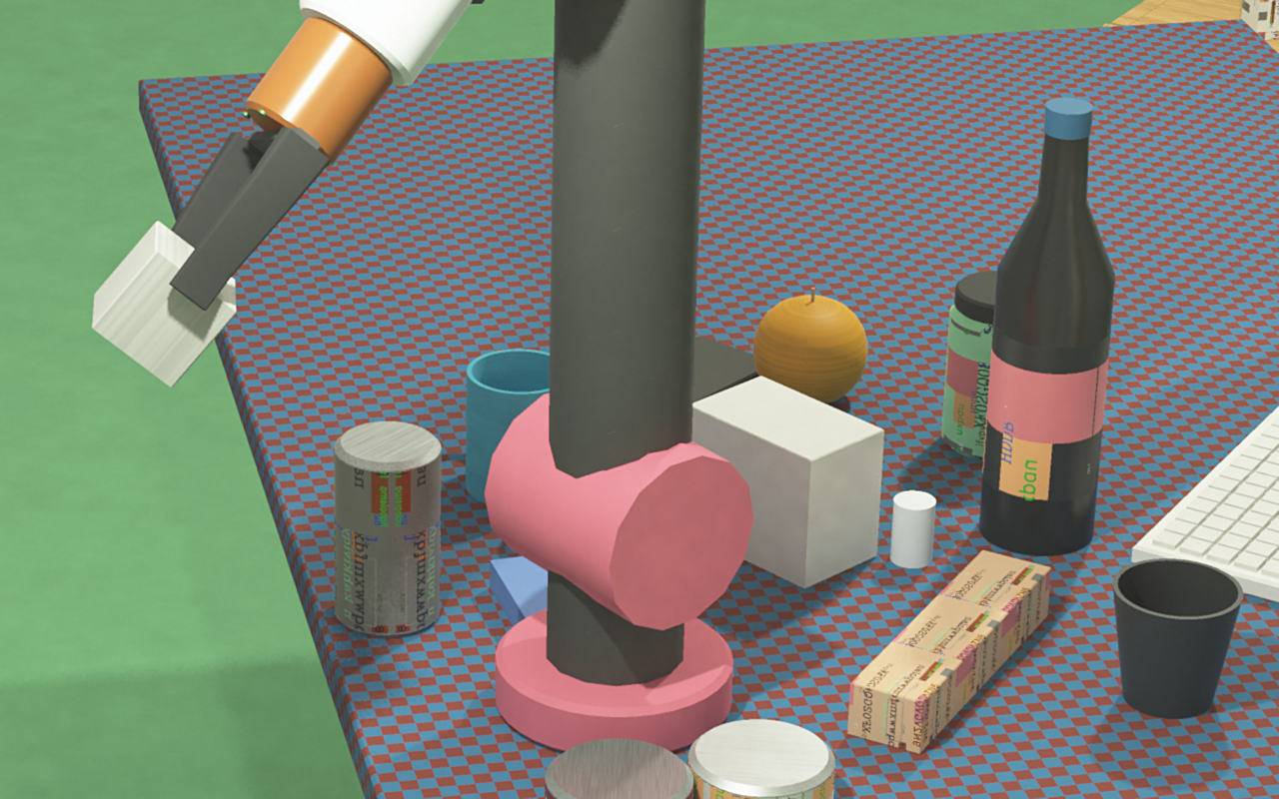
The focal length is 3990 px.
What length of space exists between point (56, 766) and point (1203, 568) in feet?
5.265

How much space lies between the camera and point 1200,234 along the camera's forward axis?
3.121m

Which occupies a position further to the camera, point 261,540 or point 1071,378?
point 261,540

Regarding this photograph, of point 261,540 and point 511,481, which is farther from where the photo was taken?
point 261,540

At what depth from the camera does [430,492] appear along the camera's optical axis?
2460mm

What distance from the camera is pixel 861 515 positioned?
8.474 ft

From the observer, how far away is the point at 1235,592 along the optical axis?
2.423 metres

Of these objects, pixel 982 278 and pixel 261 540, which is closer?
pixel 982 278

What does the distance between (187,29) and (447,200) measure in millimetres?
2518

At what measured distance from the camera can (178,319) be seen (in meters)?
2.071

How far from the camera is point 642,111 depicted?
2.217m

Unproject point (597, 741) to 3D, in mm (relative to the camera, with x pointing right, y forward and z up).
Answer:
(-25, 2313, -198)

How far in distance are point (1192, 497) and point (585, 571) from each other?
0.533m

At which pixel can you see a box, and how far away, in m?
(798,476), 2.538 m

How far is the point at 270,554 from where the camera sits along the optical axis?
415.8 centimetres

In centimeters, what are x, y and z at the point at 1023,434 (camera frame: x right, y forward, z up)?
(24.9, 258.3, -2.3)

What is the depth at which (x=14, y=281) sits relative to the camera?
15.680ft

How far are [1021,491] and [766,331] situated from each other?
0.889 feet

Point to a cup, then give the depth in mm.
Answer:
(1173, 633), 2390 mm
